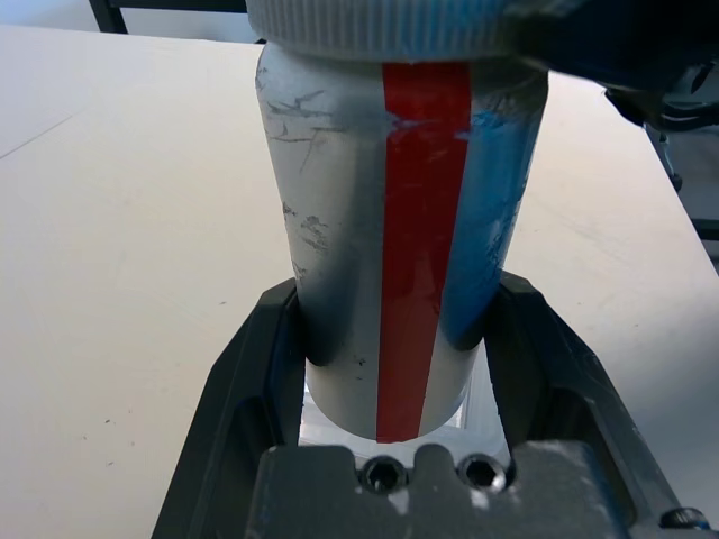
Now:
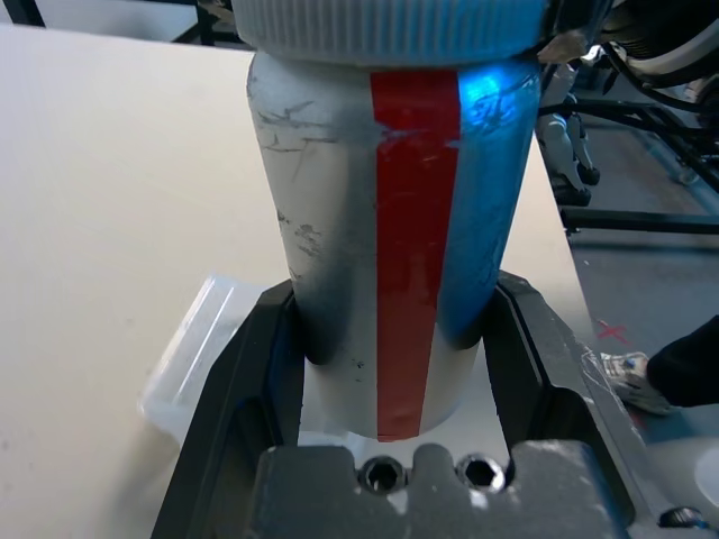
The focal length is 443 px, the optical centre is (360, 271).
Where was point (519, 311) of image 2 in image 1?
on the gripper
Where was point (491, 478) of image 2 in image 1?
on the gripper
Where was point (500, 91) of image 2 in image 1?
moved
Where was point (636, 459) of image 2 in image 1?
on the gripper
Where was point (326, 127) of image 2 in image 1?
moved
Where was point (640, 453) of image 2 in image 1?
on the gripper
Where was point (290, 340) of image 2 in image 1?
on the gripper
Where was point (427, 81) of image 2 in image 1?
on the gripper
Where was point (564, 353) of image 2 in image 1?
on the gripper
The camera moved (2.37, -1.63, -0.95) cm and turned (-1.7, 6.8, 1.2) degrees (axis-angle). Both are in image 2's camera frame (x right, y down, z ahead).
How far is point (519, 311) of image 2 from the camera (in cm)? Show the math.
Same point in image 1: it moves with the camera, so can't triangulate
Estimated depth ≈ 9.5 cm
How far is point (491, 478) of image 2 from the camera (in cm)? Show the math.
Same point in image 1: it moves with the camera, so can't triangulate
Estimated depth ≈ 5.9 cm
